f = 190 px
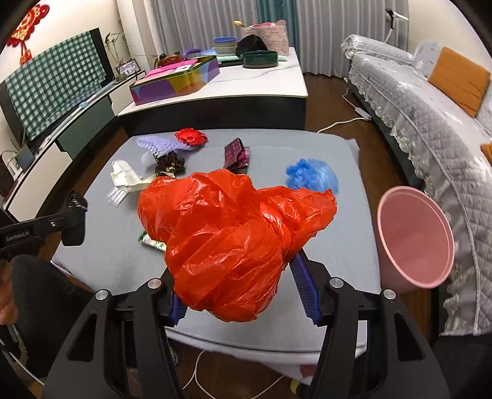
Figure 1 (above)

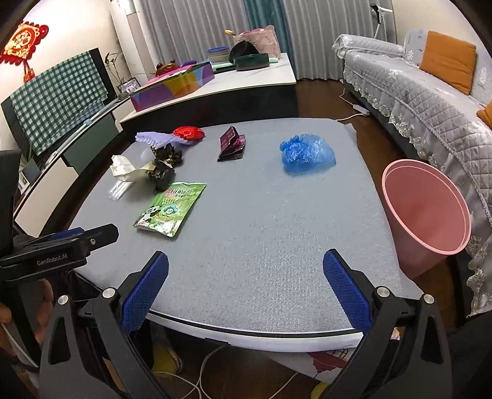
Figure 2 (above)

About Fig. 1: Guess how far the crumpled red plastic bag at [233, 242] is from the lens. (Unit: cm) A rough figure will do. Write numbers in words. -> Seven centimetres
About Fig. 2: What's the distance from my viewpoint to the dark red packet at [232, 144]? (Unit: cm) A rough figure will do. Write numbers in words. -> Thirty-eight centimetres
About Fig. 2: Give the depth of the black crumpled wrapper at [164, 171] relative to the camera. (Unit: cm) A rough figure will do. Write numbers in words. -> Thirty-four centimetres
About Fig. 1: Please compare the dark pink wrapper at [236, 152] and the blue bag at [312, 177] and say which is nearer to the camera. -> The blue bag
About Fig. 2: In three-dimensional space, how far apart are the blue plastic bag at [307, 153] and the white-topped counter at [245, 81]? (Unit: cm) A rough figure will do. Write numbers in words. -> Thirty-three centimetres
